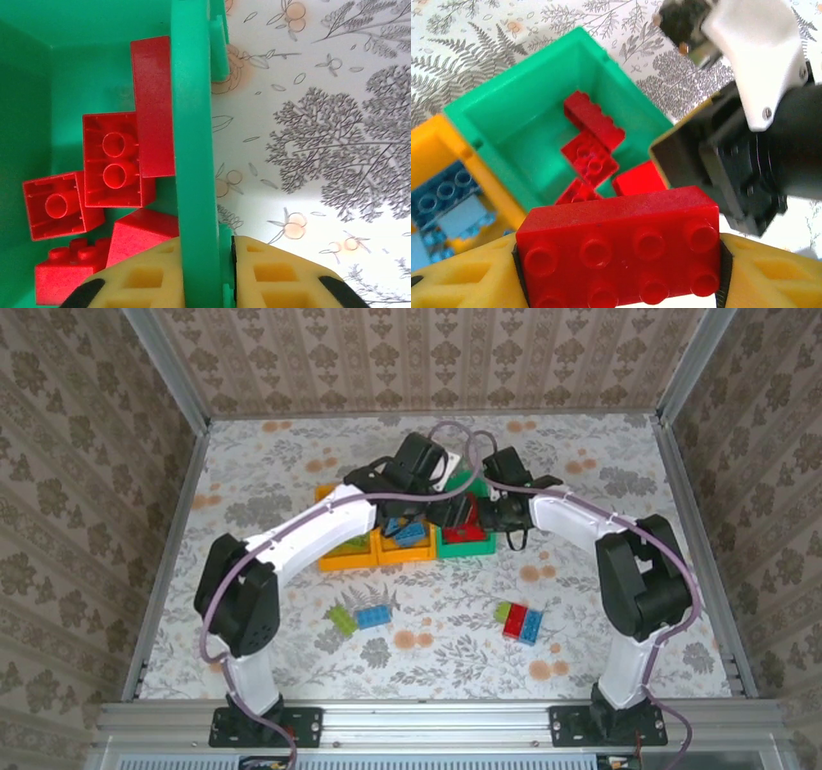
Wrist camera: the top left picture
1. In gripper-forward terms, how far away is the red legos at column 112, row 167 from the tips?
Around 4.3 cm to go.
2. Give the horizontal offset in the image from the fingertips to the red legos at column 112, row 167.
Close to 4.9 cm left.
